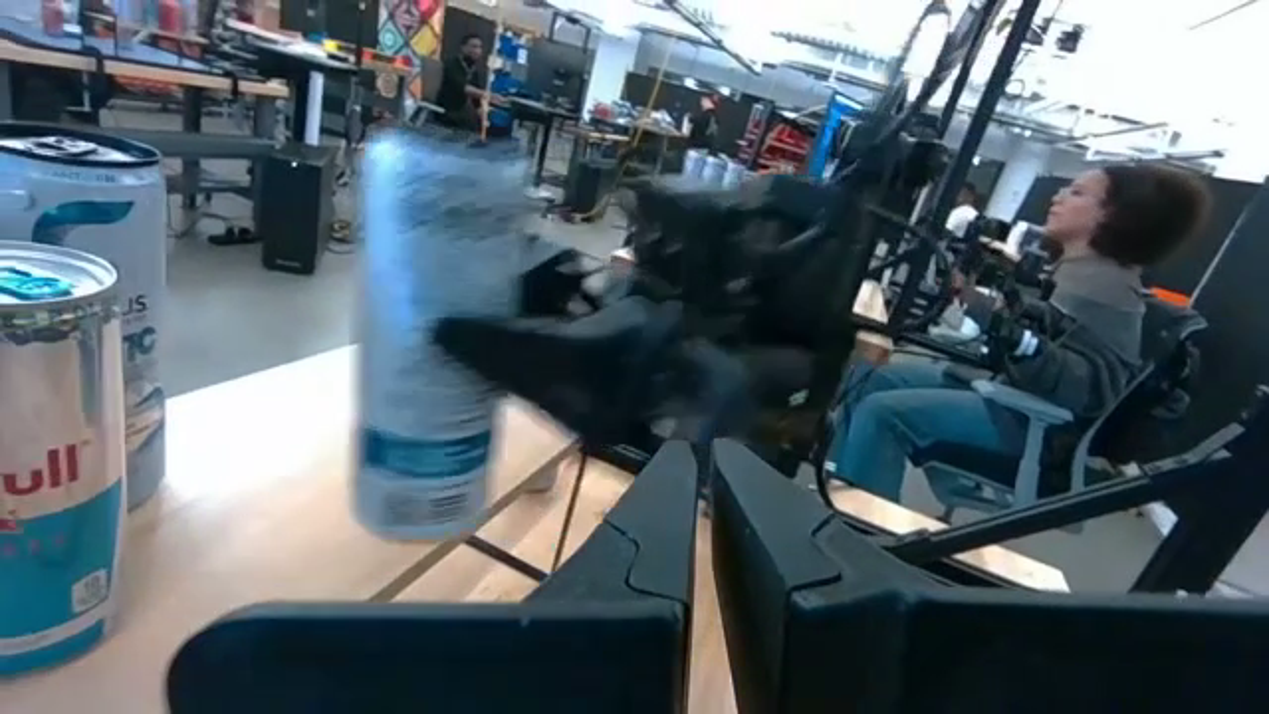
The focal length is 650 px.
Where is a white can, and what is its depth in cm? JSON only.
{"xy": [447, 207], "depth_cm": 22.1}
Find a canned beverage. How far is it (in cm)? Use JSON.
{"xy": [64, 502], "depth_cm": 20.1}
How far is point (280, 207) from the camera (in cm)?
318.4
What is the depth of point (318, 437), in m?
0.384
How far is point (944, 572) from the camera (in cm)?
68.1
